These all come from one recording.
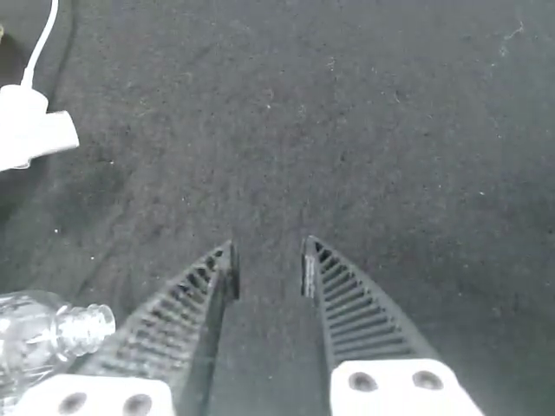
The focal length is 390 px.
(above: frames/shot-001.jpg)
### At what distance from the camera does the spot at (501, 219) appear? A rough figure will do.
20 centimetres

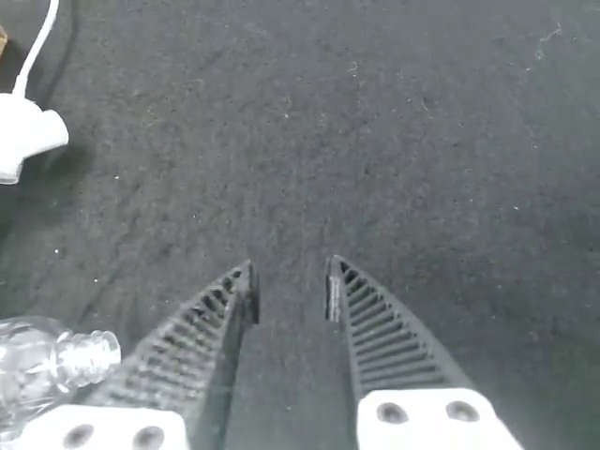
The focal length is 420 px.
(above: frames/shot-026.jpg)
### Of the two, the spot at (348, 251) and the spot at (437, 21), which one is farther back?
The spot at (437, 21)

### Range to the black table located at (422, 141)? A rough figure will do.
22 centimetres

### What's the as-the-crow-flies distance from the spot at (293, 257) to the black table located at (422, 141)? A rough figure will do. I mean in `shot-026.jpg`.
9 centimetres

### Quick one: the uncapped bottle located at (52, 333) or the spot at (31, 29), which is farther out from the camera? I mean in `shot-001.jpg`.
The spot at (31, 29)

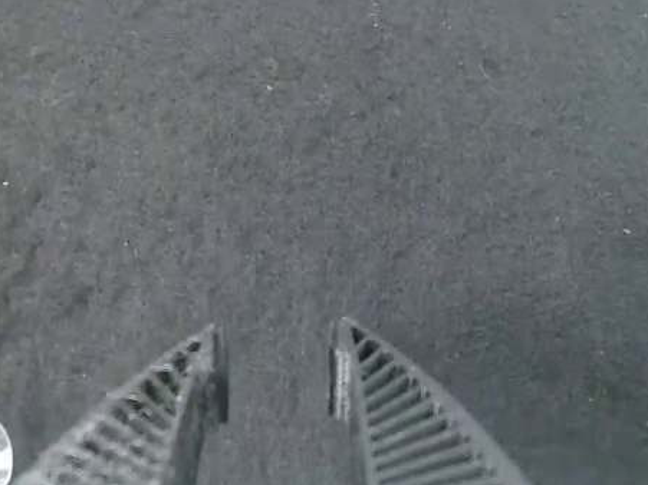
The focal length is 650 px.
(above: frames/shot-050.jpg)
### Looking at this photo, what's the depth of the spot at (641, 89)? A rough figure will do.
22 centimetres

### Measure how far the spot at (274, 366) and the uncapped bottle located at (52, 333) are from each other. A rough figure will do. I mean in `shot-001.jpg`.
10 centimetres

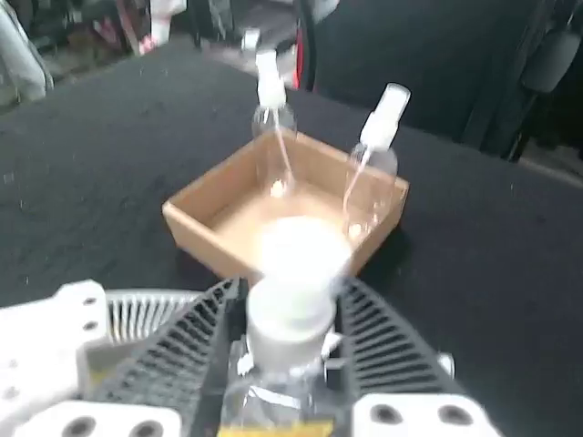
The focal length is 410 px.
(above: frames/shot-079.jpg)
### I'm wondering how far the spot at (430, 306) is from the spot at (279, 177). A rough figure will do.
20 centimetres

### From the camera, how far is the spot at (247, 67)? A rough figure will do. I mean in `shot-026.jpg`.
24 centimetres

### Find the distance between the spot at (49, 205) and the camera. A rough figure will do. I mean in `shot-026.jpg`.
21 centimetres

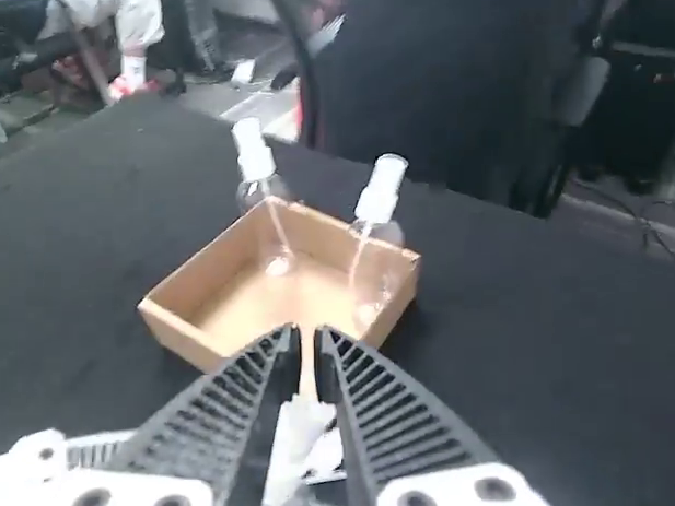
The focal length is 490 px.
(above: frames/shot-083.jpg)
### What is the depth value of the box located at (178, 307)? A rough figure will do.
39 centimetres

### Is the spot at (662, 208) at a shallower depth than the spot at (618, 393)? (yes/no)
No

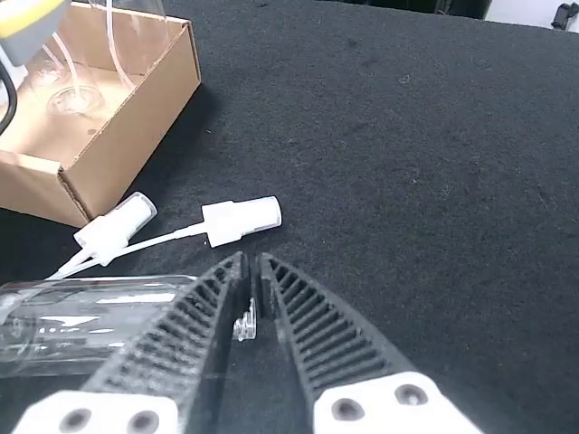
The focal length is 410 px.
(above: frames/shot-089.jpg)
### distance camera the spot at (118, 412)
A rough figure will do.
7 centimetres

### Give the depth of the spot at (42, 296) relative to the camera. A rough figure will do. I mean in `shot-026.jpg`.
20 centimetres

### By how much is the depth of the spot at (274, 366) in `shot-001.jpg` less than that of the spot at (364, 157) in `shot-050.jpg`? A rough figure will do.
4 centimetres

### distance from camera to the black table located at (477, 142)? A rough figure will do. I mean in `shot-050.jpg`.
22 centimetres

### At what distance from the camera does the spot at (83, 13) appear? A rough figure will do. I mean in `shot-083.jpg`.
157 centimetres

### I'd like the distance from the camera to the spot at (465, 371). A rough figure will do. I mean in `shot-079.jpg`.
31 centimetres

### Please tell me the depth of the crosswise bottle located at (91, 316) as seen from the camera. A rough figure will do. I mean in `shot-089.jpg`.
18 centimetres

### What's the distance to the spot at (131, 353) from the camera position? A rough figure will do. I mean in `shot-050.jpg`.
19 centimetres

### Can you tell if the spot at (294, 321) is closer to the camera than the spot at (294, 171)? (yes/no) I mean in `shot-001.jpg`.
Yes

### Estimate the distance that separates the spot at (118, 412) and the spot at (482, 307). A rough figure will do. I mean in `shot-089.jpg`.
18 centimetres

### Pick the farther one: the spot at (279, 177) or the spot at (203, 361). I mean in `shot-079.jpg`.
The spot at (279, 177)

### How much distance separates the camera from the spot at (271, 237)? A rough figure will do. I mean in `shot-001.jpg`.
20 centimetres

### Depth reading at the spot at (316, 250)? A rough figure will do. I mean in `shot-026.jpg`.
20 centimetres

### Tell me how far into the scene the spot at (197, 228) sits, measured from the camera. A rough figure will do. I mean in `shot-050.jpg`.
21 centimetres

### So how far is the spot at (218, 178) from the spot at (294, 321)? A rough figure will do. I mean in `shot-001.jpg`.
9 centimetres

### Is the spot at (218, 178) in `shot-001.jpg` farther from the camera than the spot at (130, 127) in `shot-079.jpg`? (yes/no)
No

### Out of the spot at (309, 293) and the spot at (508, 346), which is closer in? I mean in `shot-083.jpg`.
The spot at (508, 346)

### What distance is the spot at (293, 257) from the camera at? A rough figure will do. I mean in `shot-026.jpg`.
20 centimetres

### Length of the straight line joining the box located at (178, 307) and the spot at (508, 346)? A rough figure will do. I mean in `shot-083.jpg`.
25 centimetres

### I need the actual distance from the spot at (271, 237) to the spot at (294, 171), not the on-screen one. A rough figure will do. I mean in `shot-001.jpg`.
4 centimetres

